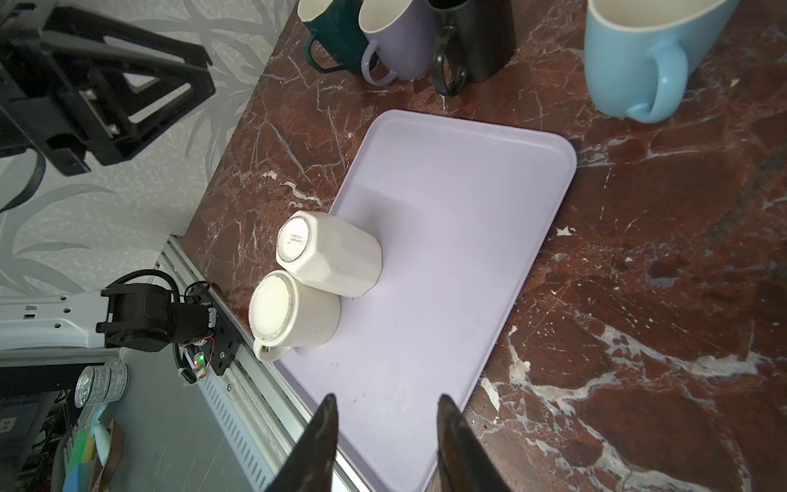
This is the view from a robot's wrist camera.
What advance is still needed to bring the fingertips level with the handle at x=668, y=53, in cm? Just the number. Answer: 14.6
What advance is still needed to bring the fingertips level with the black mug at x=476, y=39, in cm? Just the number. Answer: 30.0
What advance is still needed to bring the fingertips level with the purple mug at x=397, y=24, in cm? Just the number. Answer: 34.6
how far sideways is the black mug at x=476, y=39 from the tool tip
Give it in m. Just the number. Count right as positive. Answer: +0.097
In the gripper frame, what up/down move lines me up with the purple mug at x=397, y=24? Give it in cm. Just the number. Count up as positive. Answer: +16.4
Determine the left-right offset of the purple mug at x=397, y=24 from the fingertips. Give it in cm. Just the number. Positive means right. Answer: +1.3
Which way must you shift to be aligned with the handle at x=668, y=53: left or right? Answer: right
